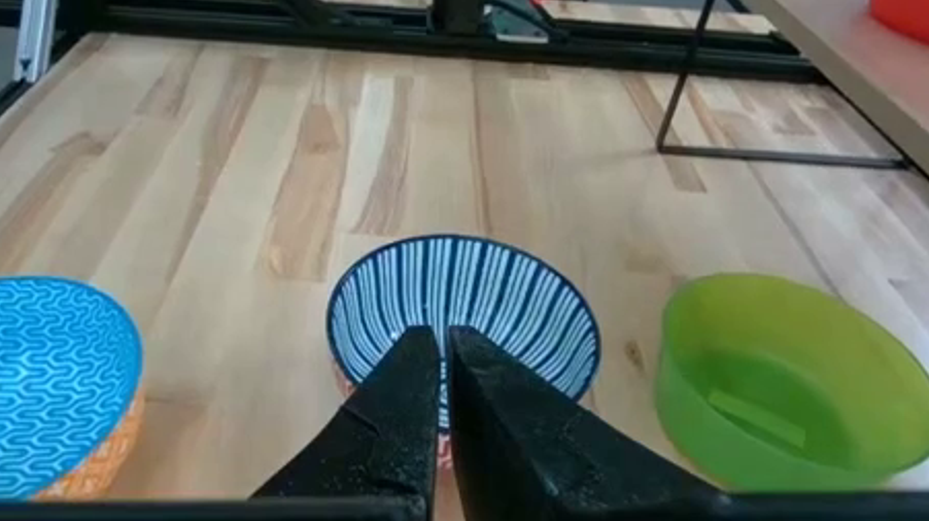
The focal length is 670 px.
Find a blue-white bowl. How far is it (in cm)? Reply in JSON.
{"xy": [431, 281], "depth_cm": 33.1}
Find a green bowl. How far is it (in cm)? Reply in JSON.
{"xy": [798, 404], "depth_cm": 33.0}
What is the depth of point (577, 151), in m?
0.523
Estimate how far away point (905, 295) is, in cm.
40.6
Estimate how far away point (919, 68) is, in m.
0.311
